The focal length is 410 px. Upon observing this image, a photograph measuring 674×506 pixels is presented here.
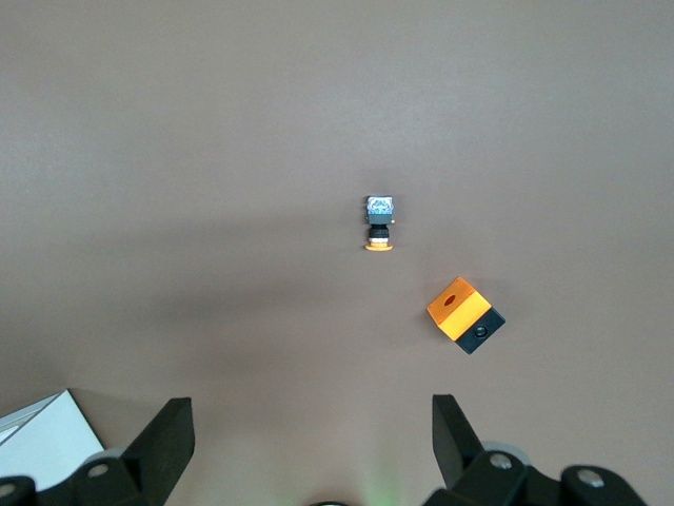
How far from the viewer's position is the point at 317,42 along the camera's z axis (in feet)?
1.801

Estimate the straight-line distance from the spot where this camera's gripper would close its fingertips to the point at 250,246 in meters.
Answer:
0.468

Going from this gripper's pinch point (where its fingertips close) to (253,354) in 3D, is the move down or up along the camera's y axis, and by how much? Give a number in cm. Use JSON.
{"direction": "down", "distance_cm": 9.9}

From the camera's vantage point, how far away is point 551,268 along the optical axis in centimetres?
62.8

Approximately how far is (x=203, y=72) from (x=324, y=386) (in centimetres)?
50.4

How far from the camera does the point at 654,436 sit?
69.8cm

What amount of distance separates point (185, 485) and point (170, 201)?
48.8 cm

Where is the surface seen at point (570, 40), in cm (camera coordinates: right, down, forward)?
(31.7, -29.4, 55.5)

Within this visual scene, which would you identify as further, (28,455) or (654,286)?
(654,286)

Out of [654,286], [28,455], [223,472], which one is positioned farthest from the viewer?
[223,472]

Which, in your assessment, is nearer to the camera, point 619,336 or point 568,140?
point 568,140

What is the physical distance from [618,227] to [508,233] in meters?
0.171

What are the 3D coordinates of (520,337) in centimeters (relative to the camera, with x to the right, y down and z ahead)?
(29.1, 13.4, 65.2)

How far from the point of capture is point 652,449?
0.704 m

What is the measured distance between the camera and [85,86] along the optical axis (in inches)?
21.87

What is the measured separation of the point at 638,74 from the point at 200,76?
61.0 centimetres

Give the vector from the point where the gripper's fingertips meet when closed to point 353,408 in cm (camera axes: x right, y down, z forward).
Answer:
(3.4, 19.5, 51.0)

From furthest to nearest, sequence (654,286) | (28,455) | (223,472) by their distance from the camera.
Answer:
1. (223,472)
2. (654,286)
3. (28,455)

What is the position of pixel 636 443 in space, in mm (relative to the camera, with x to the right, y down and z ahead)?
(515, 327, 701)

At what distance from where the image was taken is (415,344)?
2.136 ft

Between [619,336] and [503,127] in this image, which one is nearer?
[503,127]

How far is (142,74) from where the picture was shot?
0.553 metres

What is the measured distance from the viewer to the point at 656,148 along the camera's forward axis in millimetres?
590

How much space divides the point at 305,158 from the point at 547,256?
0.395m

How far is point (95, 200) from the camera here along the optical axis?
58.9 cm

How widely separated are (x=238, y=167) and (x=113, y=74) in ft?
0.680

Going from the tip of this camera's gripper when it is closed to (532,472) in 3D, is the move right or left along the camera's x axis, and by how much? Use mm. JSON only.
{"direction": "right", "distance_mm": 61}
